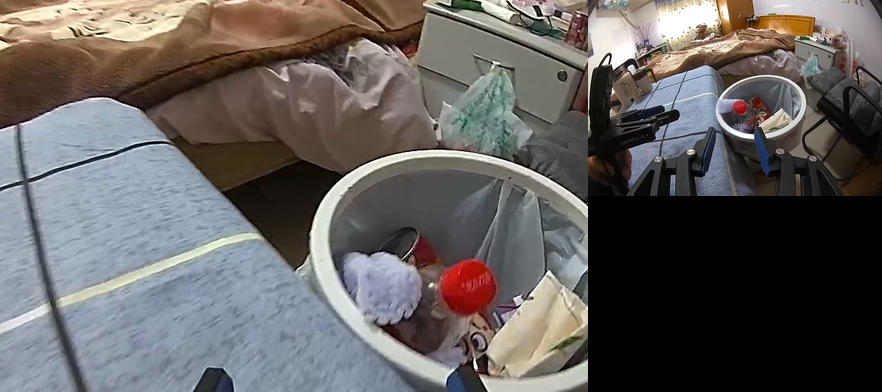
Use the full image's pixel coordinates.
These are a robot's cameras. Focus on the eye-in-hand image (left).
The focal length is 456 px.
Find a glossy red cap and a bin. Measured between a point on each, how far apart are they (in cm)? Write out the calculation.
Glossy red cap: at (468, 284), depth ≈ 24.9 cm
Bin: at (528, 387), depth ≈ 22.8 cm
Offset across the image ≈ 6.4 cm
Depth offset = 24.9 − 22.8 = 2.1 cm
Total distance = √(offset across the image² + depth offset²) = √(6.4² + 2.1²) = 6.7 cm
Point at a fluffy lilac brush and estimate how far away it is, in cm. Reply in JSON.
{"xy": [380, 287], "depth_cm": 25.9}
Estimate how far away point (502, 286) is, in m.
0.424
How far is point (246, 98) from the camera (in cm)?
72.2
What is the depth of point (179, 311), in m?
0.239
